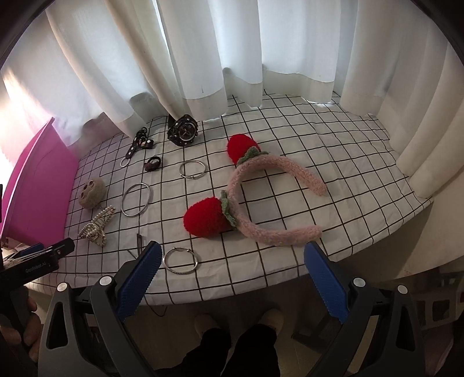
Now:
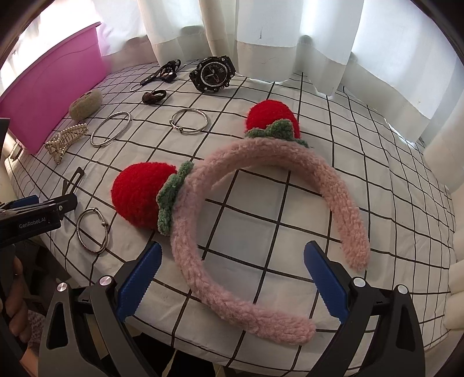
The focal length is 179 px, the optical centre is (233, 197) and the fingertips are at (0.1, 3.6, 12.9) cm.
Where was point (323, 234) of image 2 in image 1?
[297, 189]
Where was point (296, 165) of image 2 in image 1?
[266, 165]
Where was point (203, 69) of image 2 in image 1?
[179, 132]
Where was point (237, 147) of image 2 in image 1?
[239, 172]
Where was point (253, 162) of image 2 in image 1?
[247, 175]
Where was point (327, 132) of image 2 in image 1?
[271, 135]
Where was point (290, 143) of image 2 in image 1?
[259, 156]
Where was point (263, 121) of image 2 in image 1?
[241, 152]
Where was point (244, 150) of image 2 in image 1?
[242, 172]
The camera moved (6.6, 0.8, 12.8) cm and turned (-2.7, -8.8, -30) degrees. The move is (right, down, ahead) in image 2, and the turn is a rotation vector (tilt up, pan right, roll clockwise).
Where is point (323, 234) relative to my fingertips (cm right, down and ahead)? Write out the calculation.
Match in image 1: (297, 189)
Lens distortion: too large to triangulate
Estimated depth ≈ 13.7 cm
Right of the camera ≈ 7.7 cm
Down from the camera ≈ 3.2 cm
Offset = (right, down, depth) − fingertips = (7.7, 3.2, 13.7) − (0.1, 3.6, 12.9) = (7.6, -0.4, 0.8) cm
Would the fingertips close on that exact spot? no
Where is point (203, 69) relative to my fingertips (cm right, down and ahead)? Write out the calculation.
Match in image 1: (179, 132)
Lens distortion: too large to triangulate
Estimated depth ≈ 19.6 cm
Right of the camera ≈ -4.0 cm
Down from the camera ≈ -17.5 cm
Offset = (right, down, depth) − fingertips = (-4.0, -17.5, 19.6) − (0.1, 3.6, 12.9) = (-4.1, -21.1, 6.7) cm
Would the fingertips close on that exact spot? no
